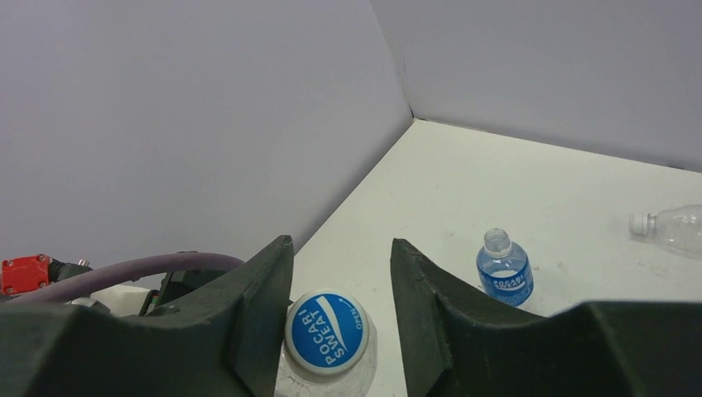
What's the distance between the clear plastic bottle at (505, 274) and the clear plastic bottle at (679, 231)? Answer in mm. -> 301
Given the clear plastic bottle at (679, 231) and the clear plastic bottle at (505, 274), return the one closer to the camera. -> clear plastic bottle at (505, 274)
